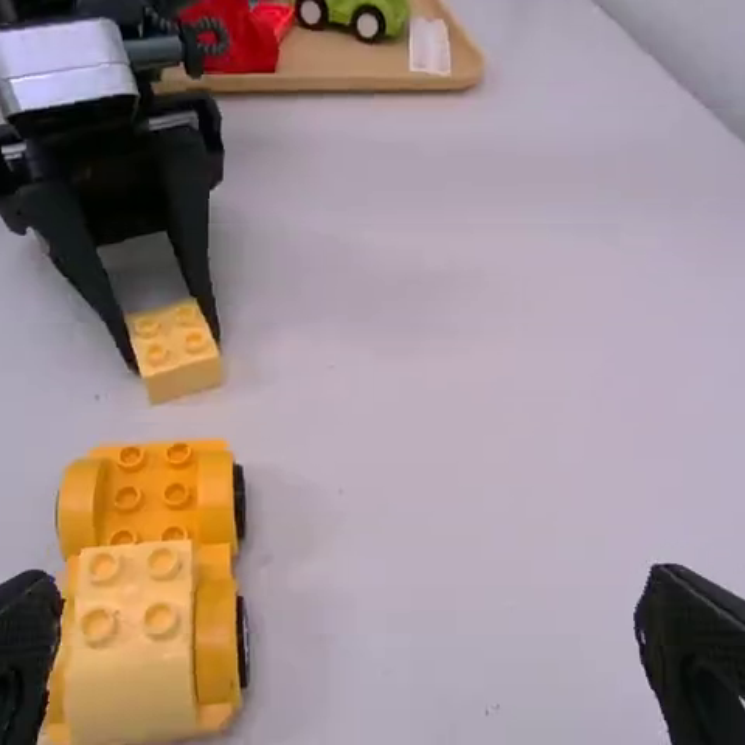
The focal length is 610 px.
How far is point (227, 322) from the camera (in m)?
0.290
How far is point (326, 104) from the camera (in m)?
0.428
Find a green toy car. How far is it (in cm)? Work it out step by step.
Pixel: (373, 22)
Endpoints: (298, 21), (405, 21)
Apparent size = 405 - 298 = 107 px
True size: about 8.7 cm
Distance = focal length * true size / apparent size = 610 * 8.7 / 107 = 49.6 cm
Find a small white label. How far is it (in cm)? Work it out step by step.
Pixel: (429, 34)
Endpoints: (408, 46), (449, 46)
Apparent size = 449 - 408 = 41 px
True size: about 3.2 cm
Distance = focal length * true size / apparent size = 610 * 3.2 / 41 = 47.6 cm
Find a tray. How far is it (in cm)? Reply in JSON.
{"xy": [318, 61], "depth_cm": 46.4}
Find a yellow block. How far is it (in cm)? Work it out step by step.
Pixel: (173, 342)
Endpoints: (164, 308), (187, 393)
Apparent size = sqrt((187 - 164)^2 + (393 - 308)^2) = 88 px
True size: about 3.9 cm
Distance = focal length * true size / apparent size = 610 * 3.9 / 88 = 27.0 cm
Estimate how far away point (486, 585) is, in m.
0.218
